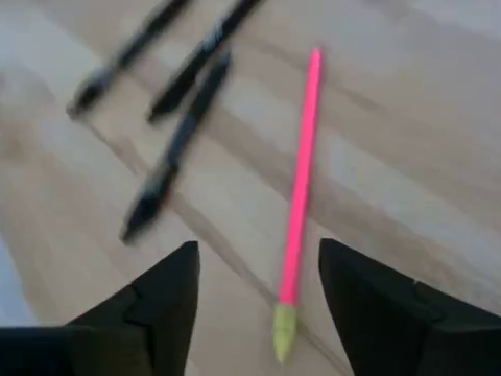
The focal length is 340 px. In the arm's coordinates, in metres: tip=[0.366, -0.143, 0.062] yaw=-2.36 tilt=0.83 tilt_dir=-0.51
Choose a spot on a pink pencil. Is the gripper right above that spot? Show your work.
Pink pencil: pixel (284, 311)
Where the gripper would land: (286, 284)
Gap right in the picture ≈ -0.002 m
Gap up in the picture ≈ -0.013 m
Picture right, in the arm's axes = (cos(yaw), sin(yaw)) = (cos(-2.36), sin(-2.36)) = (-0.710, -0.704)
Picture up, in the arm's axes = (-sin(yaw), cos(yaw)) = (0.704, -0.710)
Move = gap right * picture right + gap up * picture up = -0.002 * (-0.710, -0.704) + (-0.013) * (0.704, -0.710) = (-0.008, 0.011) m
Goal = tip + move = (0.366, -0.143) + (-0.008, 0.011) = (0.358, -0.132) m
Length of the move = sqrt((-0.008)^2 + 0.011^2) = 0.014 m
Lined up (within 0.02 m)? 0.014 < 0.02, so yes
